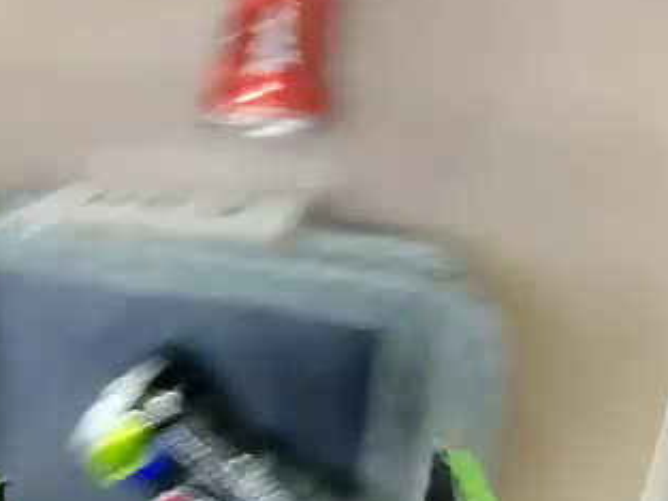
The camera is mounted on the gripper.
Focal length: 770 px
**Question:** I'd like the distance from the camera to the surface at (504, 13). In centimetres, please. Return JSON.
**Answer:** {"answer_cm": 33.8}

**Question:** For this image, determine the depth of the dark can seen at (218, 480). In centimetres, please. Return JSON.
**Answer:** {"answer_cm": 31.3}

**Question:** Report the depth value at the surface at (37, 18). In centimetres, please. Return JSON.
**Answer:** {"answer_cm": 35.6}

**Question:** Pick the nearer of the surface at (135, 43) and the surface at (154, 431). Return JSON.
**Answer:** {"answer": "surface at (154, 431)"}

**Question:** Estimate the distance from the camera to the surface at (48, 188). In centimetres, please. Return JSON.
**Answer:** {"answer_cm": 36.1}

